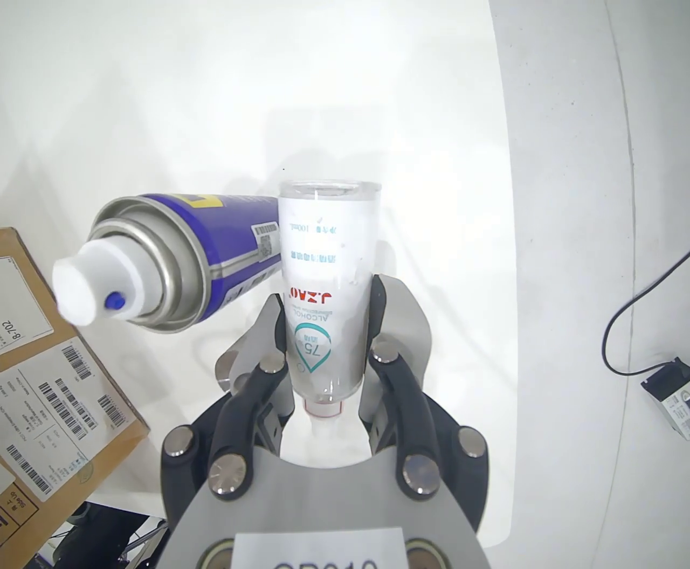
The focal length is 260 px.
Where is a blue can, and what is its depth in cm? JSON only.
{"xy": [177, 259], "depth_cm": 7.3}
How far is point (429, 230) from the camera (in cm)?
14.6
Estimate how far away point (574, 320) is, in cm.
68.3
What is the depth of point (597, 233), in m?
0.618
